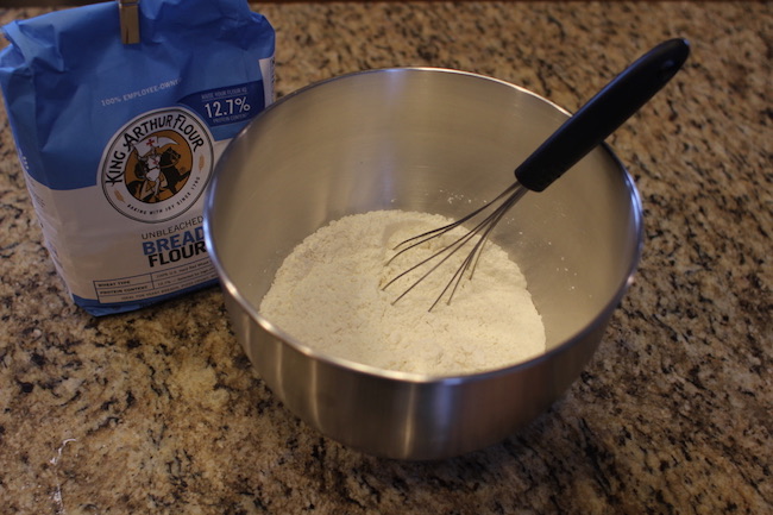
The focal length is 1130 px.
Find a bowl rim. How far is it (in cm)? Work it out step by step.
Position in the image: (400, 374)
Opposite edges: (203, 231), (635, 270)
Apparent size = sqrt((635 - 203)^2 + (270 - 231)^2) = 434 px
Actual size ≈ 19.9 cm
Distance = focal length * actual size / apparent size = 1130 * 19.9 / 434 = 51.8 cm
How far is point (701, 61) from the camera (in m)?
0.857
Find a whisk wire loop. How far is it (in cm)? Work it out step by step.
Position in the image: (457, 245)
Opposite edges: (393, 301), (525, 188)
Apparent size = sqrt((525 - 393)^2 + (301 - 188)^2) = 174 px
Actual size ≈ 10.3 cm
Distance = focal length * actual size / apparent size = 1130 * 10.3 / 174 = 66.9 cm
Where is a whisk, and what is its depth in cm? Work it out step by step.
Position in the image: (551, 159)
Opposite edges: (394, 300), (684, 41)
Apparent size = sqrt((684 - 394)^2 + (300 - 41)^2) = 389 px
Actual size ≈ 19.4 cm
Distance = focal length * actual size / apparent size = 1130 * 19.4 / 389 = 56.4 cm
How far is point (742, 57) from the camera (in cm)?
86.4
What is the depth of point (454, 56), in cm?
84.4
